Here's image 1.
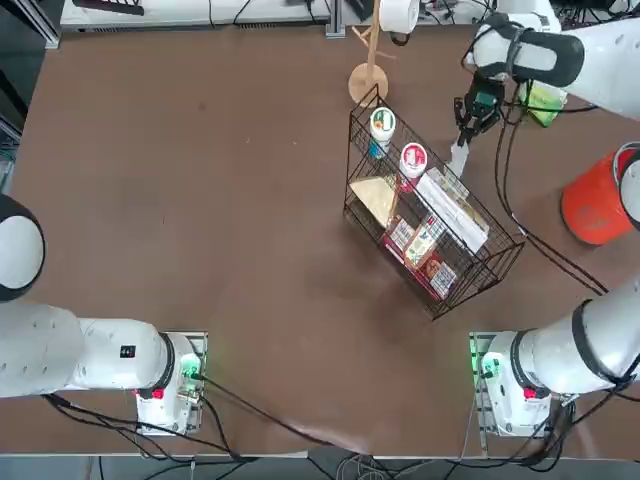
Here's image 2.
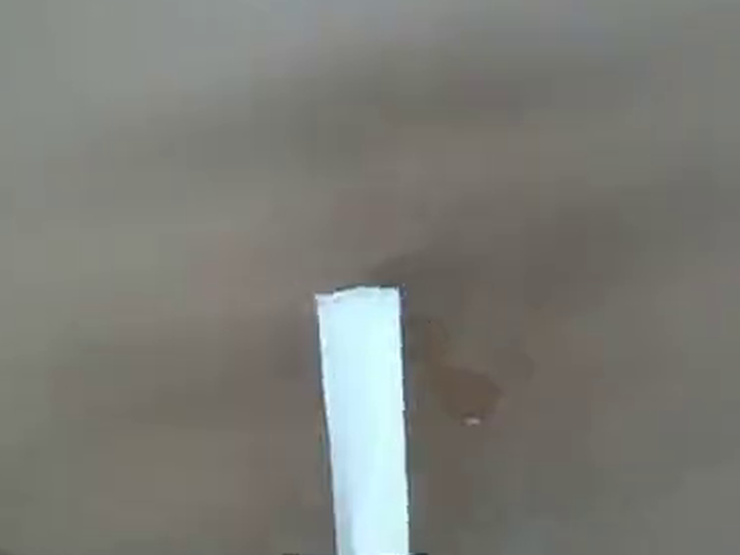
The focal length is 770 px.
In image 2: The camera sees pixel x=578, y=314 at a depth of 11.2 inches.
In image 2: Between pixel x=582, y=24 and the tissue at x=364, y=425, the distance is 6.4 inches.
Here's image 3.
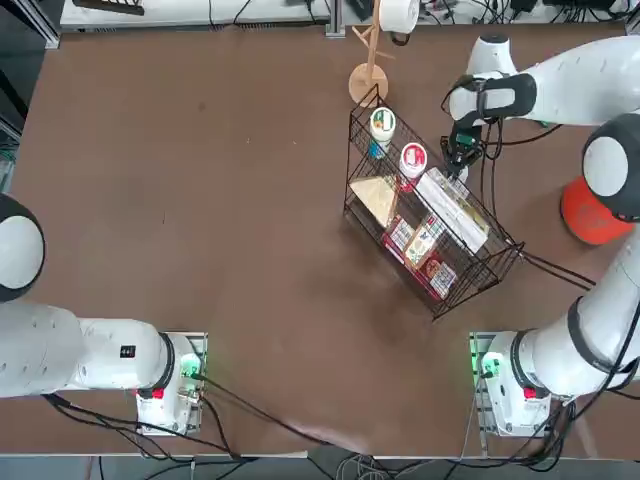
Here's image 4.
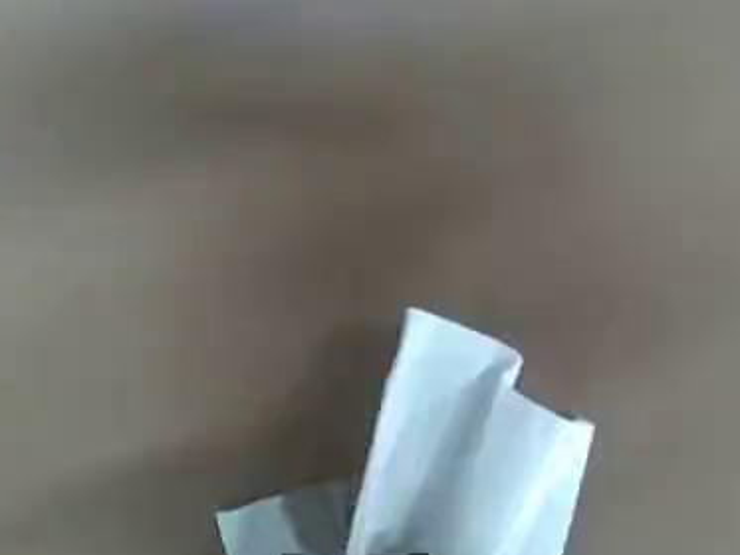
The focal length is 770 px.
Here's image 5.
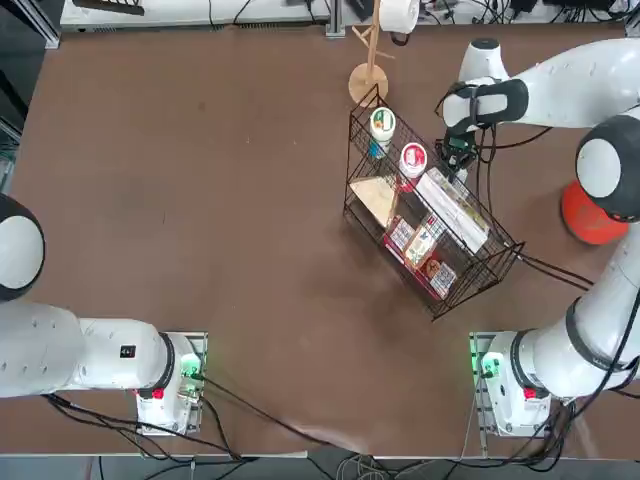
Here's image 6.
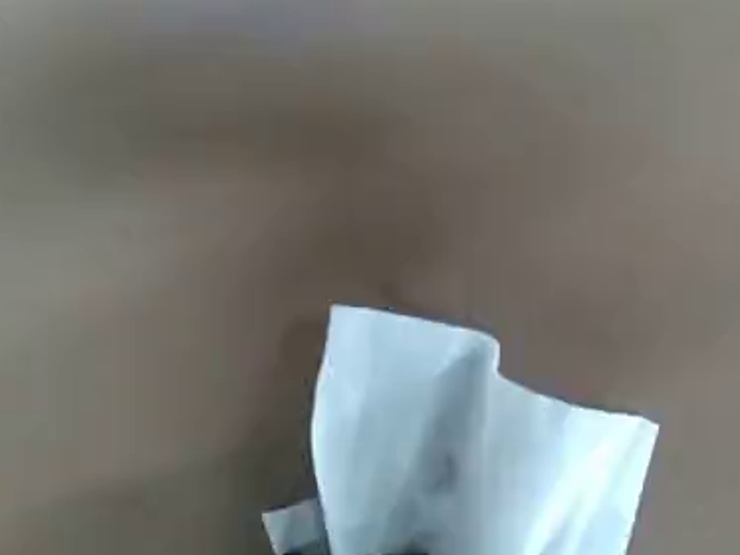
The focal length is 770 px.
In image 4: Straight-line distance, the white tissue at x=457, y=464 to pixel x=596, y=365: 1.6 inches.
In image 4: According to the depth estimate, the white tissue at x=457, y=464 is 5.9 inches from the camera.
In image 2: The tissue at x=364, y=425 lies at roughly 6.0 inches from the camera.
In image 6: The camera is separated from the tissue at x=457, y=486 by 5.9 inches.
